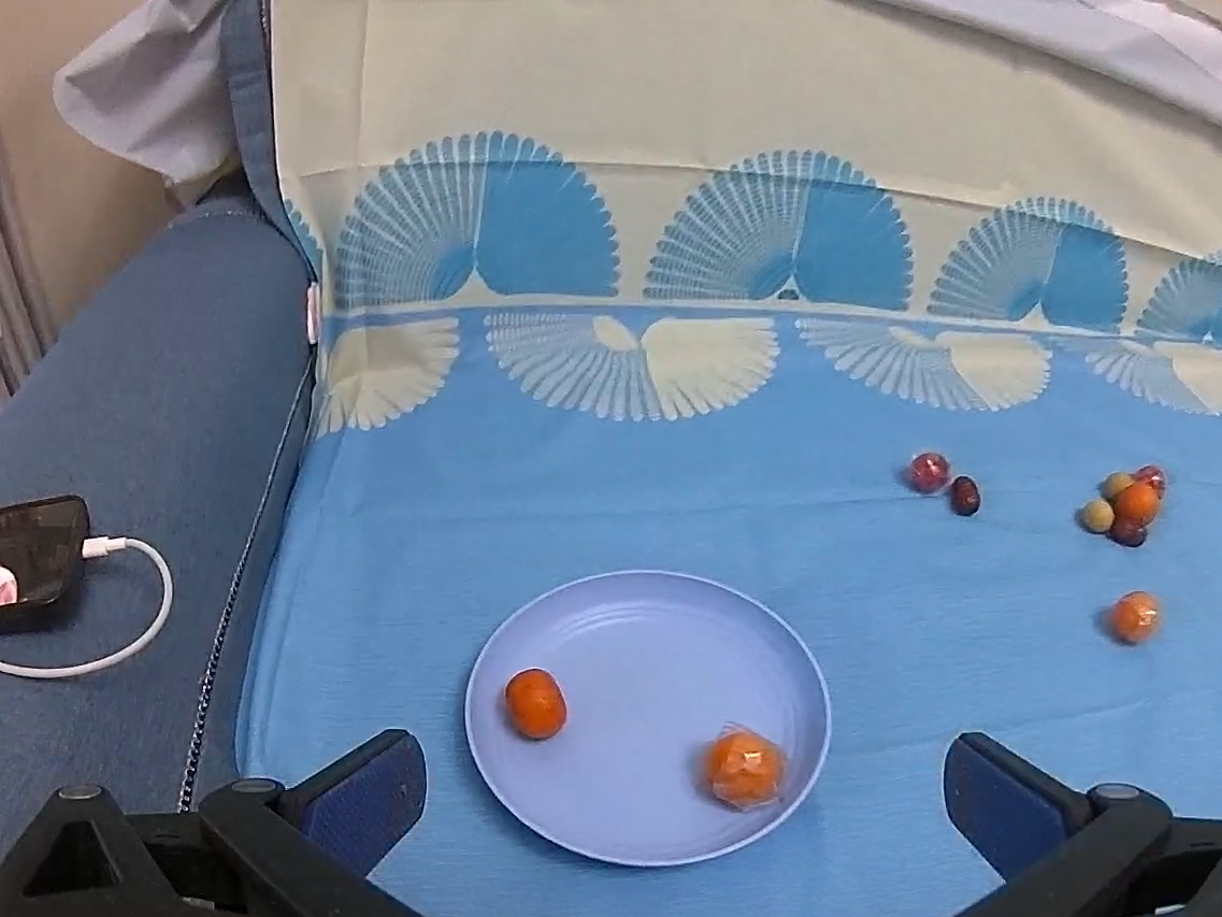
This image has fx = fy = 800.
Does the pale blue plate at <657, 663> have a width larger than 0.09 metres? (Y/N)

Y.

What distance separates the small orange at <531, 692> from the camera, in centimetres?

41.7 centimetres.

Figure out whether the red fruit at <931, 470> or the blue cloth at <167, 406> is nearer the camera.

The blue cloth.

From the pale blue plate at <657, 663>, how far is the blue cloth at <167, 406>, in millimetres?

350 millimetres.

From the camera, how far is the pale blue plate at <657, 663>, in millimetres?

471 millimetres.

